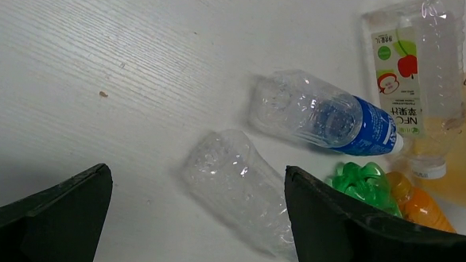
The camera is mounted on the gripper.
If the green bottle at <365, 183> were slid left in the camera's view with the gripper held still, would the two get closer?
yes
Would a gripper starting at the right edge of the image have more or less risk of hitting the orange bottle at <417, 206> than one at the left edge?
more
